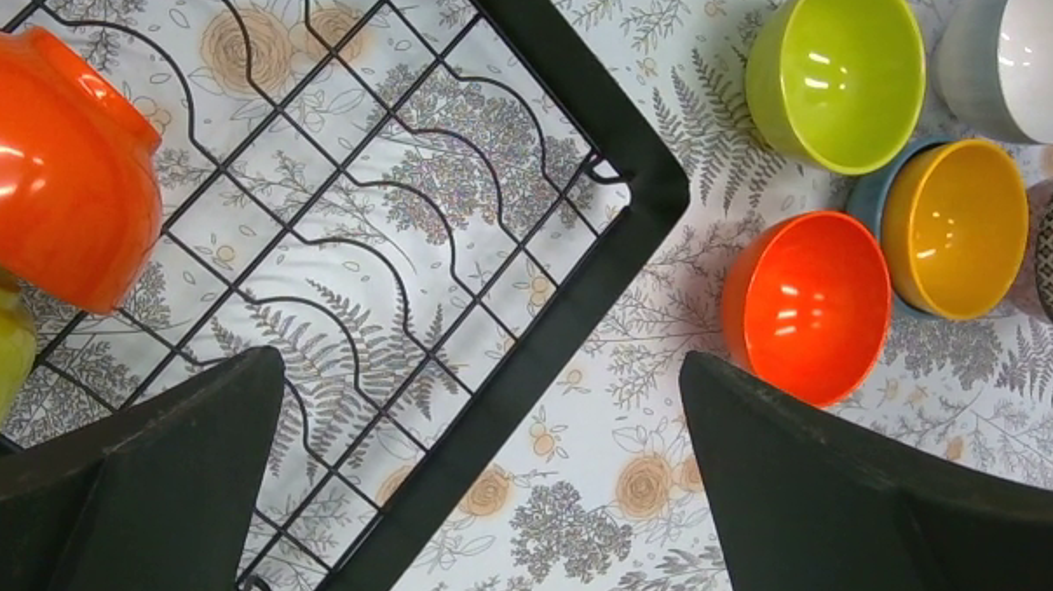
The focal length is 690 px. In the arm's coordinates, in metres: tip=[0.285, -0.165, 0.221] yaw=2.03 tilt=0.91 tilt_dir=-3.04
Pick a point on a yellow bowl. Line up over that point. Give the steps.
Yellow bowl: at (956, 208)
Going straight down, the gripper lands at: (314, 300)
Gap right in the image: about 0.410 m
Gap up in the image: about 0.055 m
Image right, in the arm's axes = (cos(yaw), sin(yaw)) = (cos(2.03), sin(2.03)) = (-0.443, 0.896)
Image up, in the arm's axes = (-sin(yaw), cos(yaw)) = (-0.896, -0.443)
Move = gap right * image right + gap up * image up = 0.410 * (-0.443, 0.896) + 0.055 * (-0.896, -0.443) = (-0.231, 0.343) m
New position = tip + move = (0.285, -0.165) + (-0.231, 0.343) = (0.054, 0.178) m
Distance to move = sqrt((-0.231)^2 + 0.343^2) = 0.414 m
Already lined up (within 0.02 m)? 0.414 >= 0.02, so no
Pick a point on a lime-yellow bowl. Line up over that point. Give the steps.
Lime-yellow bowl: at (835, 81)
Going straight down, the gripper lands at: (314, 300)
Gap right in the image: about 0.305 m
Gap up in the image: about 0.130 m
Image right, in the arm's axes = (cos(yaw), sin(yaw)) = (cos(2.03), sin(2.03)) = (-0.443, 0.896)
Image up, in the arm's axes = (-sin(yaw), cos(yaw)) = (-0.896, -0.443)
Move = gap right * image right + gap up * image up = 0.305 * (-0.443, 0.896) + 0.130 * (-0.896, -0.443) = (-0.252, 0.216) m
New position = tip + move = (0.285, -0.165) + (-0.252, 0.216) = (0.033, 0.051) m
Distance to move = sqrt((-0.252)^2 + 0.216^2) = 0.332 m
Already lined up (within 0.02 m)? 0.332 >= 0.02, so no
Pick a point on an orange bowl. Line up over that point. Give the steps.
Orange bowl: at (808, 290)
Going straight down, the gripper lands at: (314, 300)
Gap right in the image: about 0.291 m
Gap up in the image: about 0.002 m
Image right, in the arm's axes = (cos(yaw), sin(yaw)) = (cos(2.03), sin(2.03)) = (-0.443, 0.896)
Image up, in the arm's axes = (-sin(yaw), cos(yaw)) = (-0.896, -0.443)
Move = gap right * image right + gap up * image up = 0.291 * (-0.443, 0.896) + 0.002 * (-0.896, -0.443) = (-0.131, 0.260) m
New position = tip + move = (0.285, -0.165) + (-0.131, 0.260) = (0.154, 0.095) m
Distance to move = sqrt((-0.131)^2 + 0.260^2) = 0.291 m
Already lined up (within 0.02 m)? 0.291 >= 0.02, so no
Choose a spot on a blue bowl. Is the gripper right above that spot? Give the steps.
Blue bowl: at (870, 190)
Going straight down, the gripper lands at: (314, 300)
Gap right in the image: about 0.335 m
Gap up in the image: about 0.064 m
Image right, in the arm's axes = (cos(yaw), sin(yaw)) = (cos(2.03), sin(2.03)) = (-0.443, 0.896)
Image up, in the arm's axes = (-sin(yaw), cos(yaw)) = (-0.896, -0.443)
Move = gap right * image right + gap up * image up = 0.335 * (-0.443, 0.896) + 0.064 * (-0.896, -0.443) = (-0.206, 0.272) m
New position = tip + move = (0.285, -0.165) + (-0.206, 0.272) = (0.079, 0.107) m
Distance to move = sqrt((-0.206)^2 + 0.272^2) = 0.341 m
Lined up (within 0.02 m)? 0.341 >= 0.02, so no
